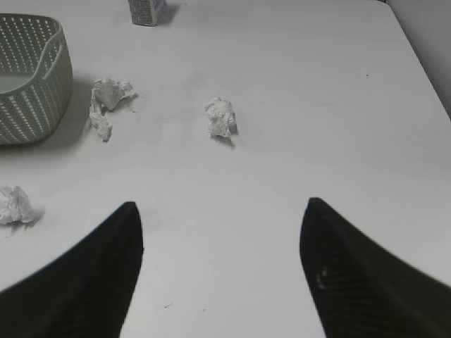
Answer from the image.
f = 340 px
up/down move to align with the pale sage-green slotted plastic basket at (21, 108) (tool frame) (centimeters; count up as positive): -2.8
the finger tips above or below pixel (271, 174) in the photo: below
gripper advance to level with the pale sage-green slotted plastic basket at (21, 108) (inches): 9.5
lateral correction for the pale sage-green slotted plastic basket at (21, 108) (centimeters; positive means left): +19.7
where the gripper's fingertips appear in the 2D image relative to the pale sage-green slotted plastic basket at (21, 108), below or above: below
